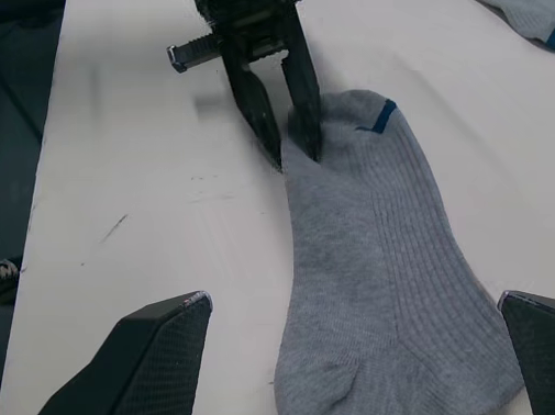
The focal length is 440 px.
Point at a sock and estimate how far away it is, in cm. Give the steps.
Pixel: (397, 356)
Edge pixels: (293, 293), (491, 300)
Apparent span = √((491 - 293)² + (300 - 293)²) = 198 px
True span ≈ 8.6 cm
Depth = focal length · true span / apparent span = 440 · 8.6 / 198 = 19.1 cm
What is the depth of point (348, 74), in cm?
30.5
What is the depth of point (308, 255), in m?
0.204
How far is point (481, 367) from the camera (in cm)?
17.0
